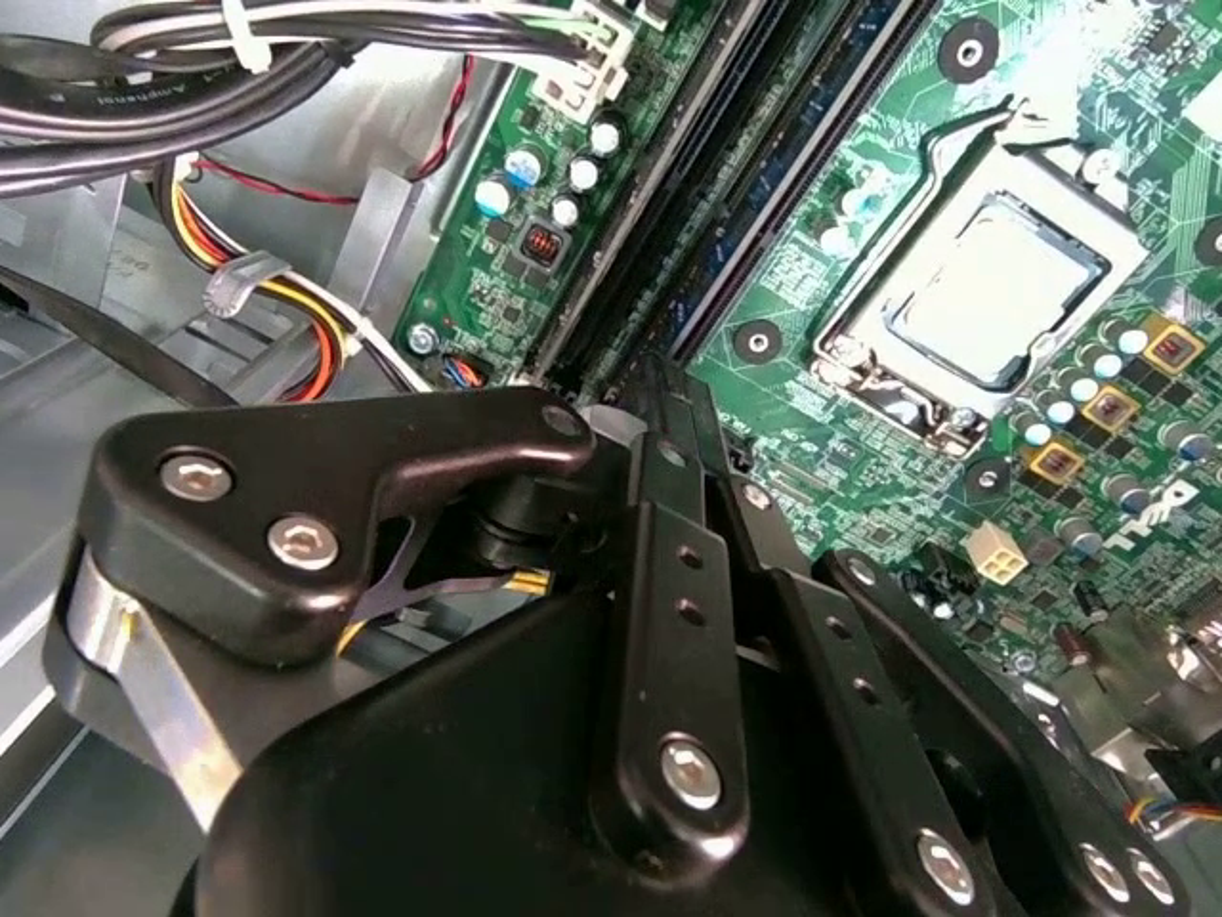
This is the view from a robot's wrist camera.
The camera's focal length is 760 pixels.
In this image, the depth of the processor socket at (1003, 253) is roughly 16.9 centimeters.
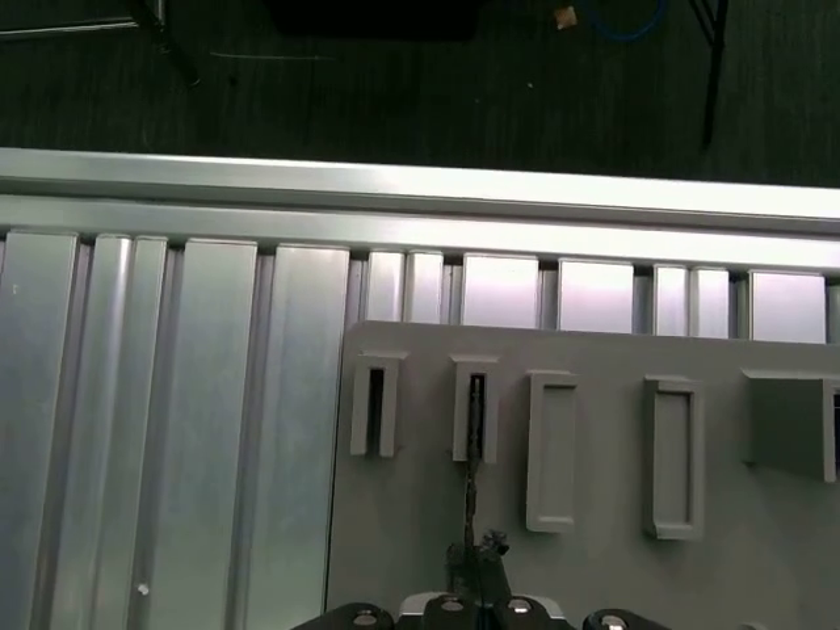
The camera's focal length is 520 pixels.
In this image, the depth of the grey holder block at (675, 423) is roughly 19.2 centimeters.
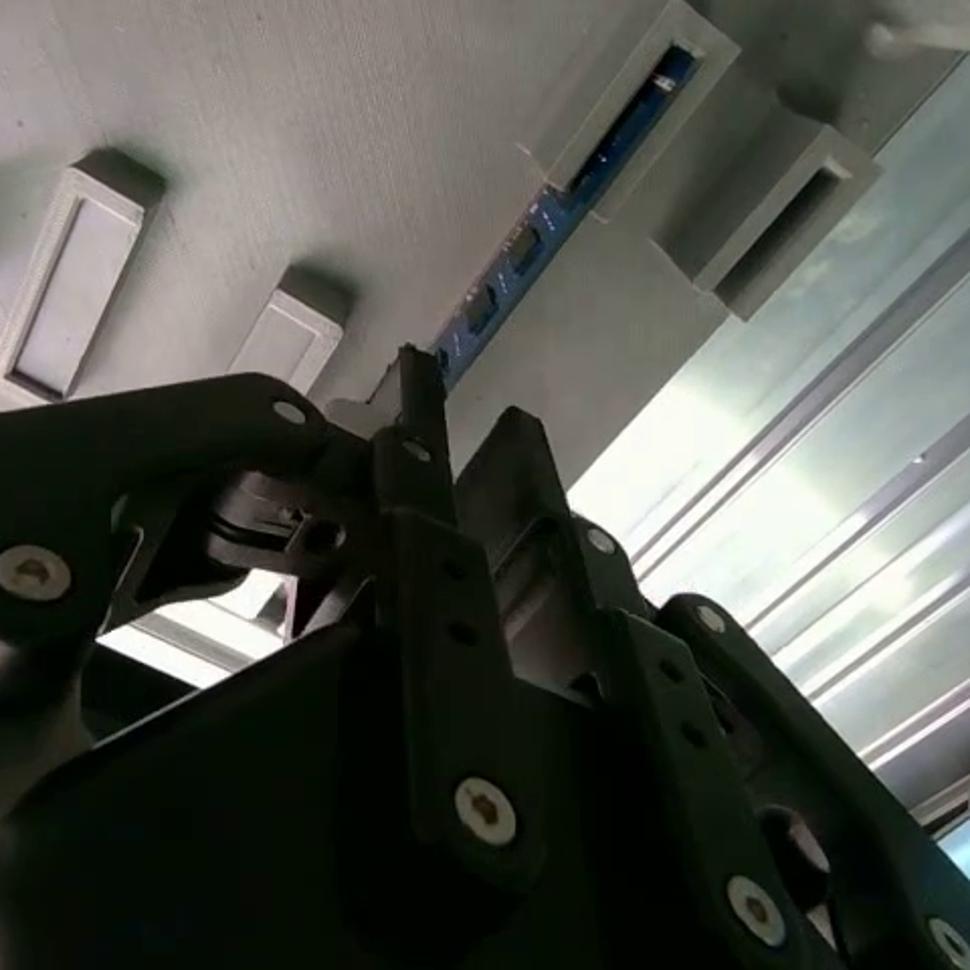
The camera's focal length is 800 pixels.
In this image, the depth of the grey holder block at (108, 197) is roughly 16.0 centimeters.
